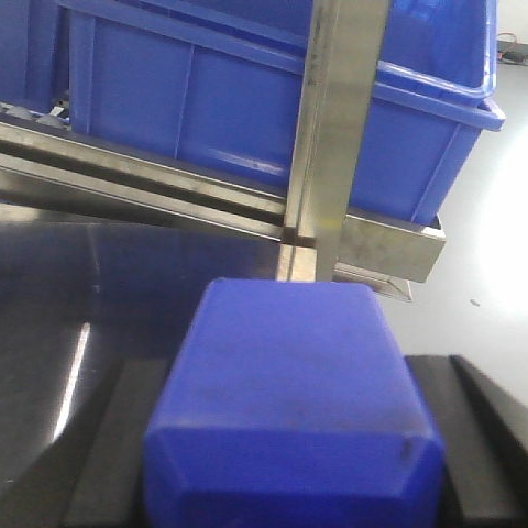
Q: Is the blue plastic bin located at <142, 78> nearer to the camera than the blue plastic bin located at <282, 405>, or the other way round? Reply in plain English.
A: Looks like the blue plastic bin located at <282, 405>.
